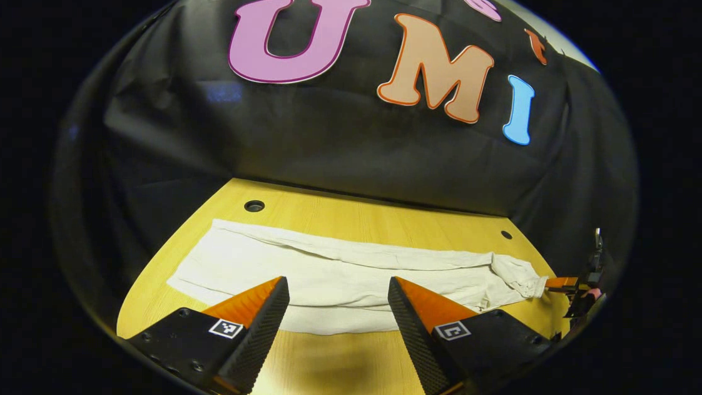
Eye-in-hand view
Of the point at [196, 100] and the point at [485, 171], the shallower in depth is the point at [196, 100].
In camera coordinates, the point at [365, 69] has a depth of 346 mm.
Seen from the camera, of the point at [224, 236] and the point at [308, 197] the further one is the point at [308, 197].
Looking at the point at [340, 83] and the point at [504, 156], what sits nearer the lens is the point at [340, 83].
Measured in 3D, the distance from the point at [504, 156] to the point at [308, 197] is 645 mm.
